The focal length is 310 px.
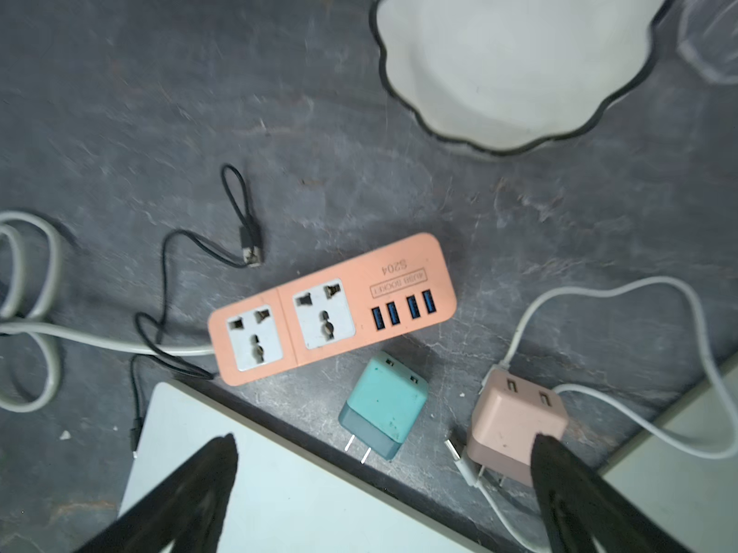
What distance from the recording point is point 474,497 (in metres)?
0.20

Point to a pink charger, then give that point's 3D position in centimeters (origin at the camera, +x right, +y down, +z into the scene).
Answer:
[511,420], at (7.7, 7.2, 16.3)

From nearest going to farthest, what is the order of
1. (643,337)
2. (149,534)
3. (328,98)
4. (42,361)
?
(149,534) < (643,337) < (328,98) < (42,361)

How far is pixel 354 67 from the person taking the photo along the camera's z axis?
8.52 inches

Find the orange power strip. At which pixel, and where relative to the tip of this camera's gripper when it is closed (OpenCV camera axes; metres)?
(334,309), offset (-0.026, -0.032, 0.094)

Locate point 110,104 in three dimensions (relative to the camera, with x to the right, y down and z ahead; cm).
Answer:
(-21.6, -13.5, 27.2)

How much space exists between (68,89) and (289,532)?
1.259ft

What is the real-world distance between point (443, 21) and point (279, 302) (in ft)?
0.64

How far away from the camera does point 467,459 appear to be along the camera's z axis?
0.621 ft

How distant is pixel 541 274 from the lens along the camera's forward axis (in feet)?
0.61

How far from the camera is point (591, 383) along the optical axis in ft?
0.59

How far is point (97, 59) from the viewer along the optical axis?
275 millimetres

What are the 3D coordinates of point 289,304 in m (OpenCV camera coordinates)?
(-0.049, 0.016, 0.197)

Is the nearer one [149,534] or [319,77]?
[149,534]

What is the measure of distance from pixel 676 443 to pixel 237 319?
26.1cm

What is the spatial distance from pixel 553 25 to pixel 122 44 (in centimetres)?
33.0

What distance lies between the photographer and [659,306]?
17.1 cm

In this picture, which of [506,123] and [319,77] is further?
[319,77]

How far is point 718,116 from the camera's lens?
0.532 ft

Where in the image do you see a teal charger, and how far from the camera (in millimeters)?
(384,402), 186 millimeters
